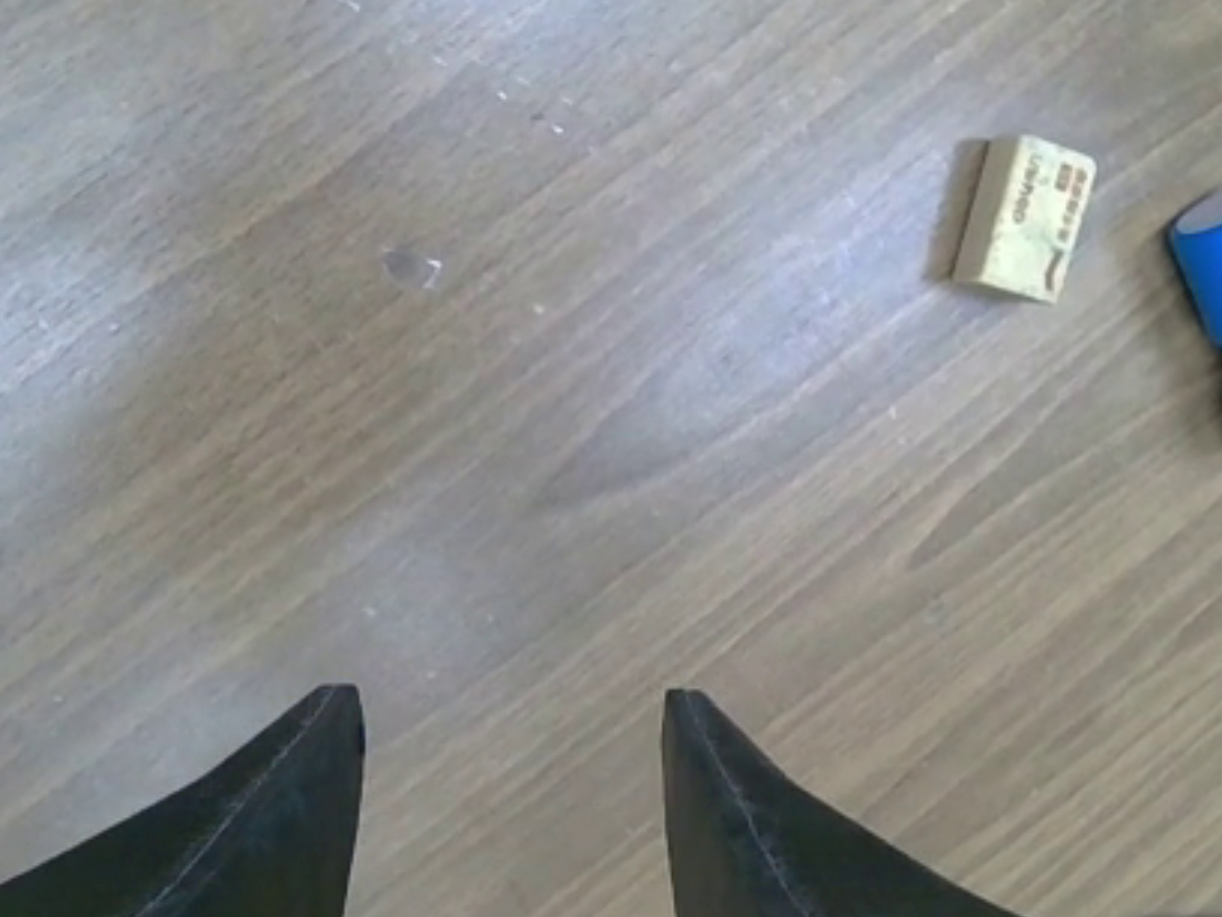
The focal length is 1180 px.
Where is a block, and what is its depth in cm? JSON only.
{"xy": [1034, 190], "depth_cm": 25.4}
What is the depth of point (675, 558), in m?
0.265
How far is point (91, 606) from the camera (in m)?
0.232
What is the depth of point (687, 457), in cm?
26.0
